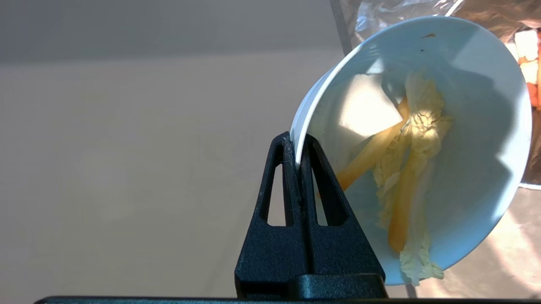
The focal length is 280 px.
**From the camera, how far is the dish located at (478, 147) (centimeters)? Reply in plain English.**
The distance between the lens and the dish located at (478, 147) is 16.3 centimeters.

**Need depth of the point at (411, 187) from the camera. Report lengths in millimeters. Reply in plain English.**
The estimated depth of the point at (411, 187) from the camera is 167 millimeters.

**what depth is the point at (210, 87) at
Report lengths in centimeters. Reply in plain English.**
The estimated depth of the point at (210, 87) from the camera is 24.4 centimeters.

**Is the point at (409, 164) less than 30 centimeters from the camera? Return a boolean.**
true

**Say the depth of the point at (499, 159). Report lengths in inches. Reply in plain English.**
The point at (499, 159) appears at a camera distance of 6.2 inches.

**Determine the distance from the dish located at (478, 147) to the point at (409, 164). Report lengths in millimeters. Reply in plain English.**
From the dish located at (478, 147) to the point at (409, 164) it is 40 millimeters.

